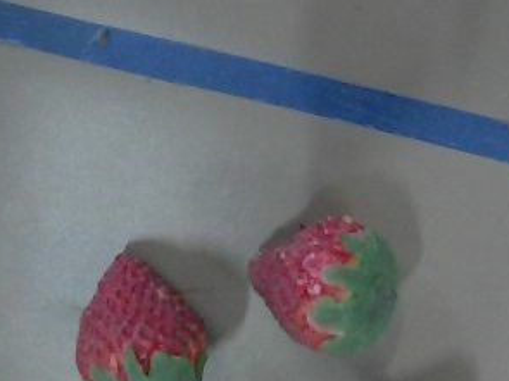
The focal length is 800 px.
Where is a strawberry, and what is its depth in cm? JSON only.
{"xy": [144, 338], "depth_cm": 18.4}
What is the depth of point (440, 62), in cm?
19.0
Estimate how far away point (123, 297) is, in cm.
19.1
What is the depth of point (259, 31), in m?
0.19
